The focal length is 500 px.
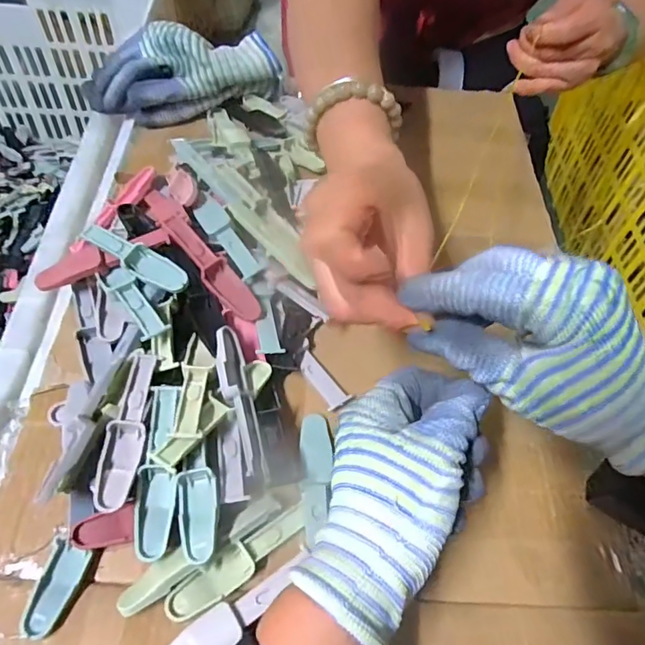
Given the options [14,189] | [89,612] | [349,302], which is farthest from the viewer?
[14,189]

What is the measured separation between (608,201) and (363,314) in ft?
2.707

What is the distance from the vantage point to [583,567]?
0.322 metres

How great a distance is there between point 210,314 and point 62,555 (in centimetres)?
18.2

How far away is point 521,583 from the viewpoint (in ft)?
1.019

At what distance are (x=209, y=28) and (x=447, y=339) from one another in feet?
4.979

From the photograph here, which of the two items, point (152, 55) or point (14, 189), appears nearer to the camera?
point (152, 55)

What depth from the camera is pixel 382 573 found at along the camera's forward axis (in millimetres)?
206

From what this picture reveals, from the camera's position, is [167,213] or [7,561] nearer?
[7,561]

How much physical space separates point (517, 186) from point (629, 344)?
1.162 feet

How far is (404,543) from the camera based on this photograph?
208 millimetres

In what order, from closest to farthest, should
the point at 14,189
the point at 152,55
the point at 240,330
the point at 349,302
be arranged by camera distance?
1. the point at 349,302
2. the point at 240,330
3. the point at 152,55
4. the point at 14,189

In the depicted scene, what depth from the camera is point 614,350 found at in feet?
0.677

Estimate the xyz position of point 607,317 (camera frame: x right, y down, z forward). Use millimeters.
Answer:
(116, -2, 204)

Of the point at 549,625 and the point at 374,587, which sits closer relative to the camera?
the point at 374,587

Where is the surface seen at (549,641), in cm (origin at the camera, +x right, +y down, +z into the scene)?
(13.5, 19.0, 29.4)

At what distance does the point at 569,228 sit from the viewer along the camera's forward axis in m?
1.047

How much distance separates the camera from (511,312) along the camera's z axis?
0.216m

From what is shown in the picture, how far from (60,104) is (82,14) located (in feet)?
0.587

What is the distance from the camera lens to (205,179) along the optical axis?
0.439 meters

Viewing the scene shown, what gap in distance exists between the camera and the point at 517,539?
32.7cm

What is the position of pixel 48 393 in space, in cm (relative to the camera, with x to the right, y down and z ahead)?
(-19.6, 5.1, 35.0)

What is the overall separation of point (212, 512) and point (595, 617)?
243 mm
